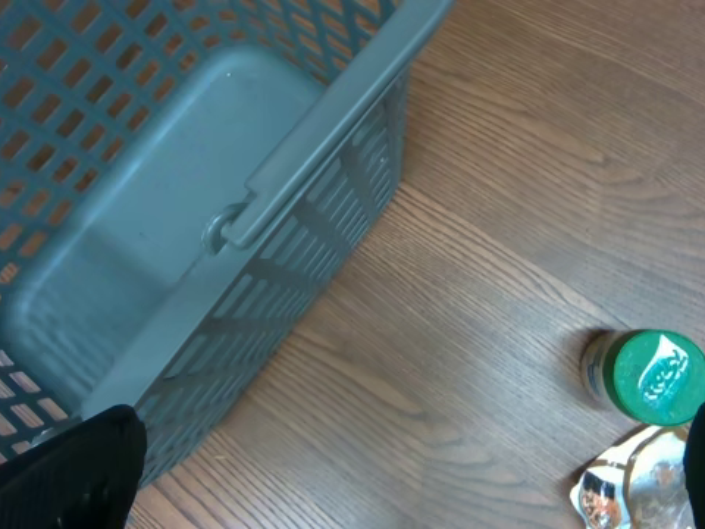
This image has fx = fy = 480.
- How far back from the lens is the point at (391, 50)?
(A) 206 millimetres (B) 116 millimetres
- (A) 206 millimetres
- How far does the camera sit from the point at (438, 194)?
(A) 442 millimetres (B) 274 millimetres (C) 712 millimetres
- (A) 442 millimetres
- The point at (347, 341) further away than the point at (196, 422)?
(A) No (B) Yes
- (B) Yes
- Tell me how far it is between the point at (391, 50) and the point at (438, 194).
(A) 142 millimetres (B) 246 millimetres (C) 83 millimetres
- (B) 246 millimetres
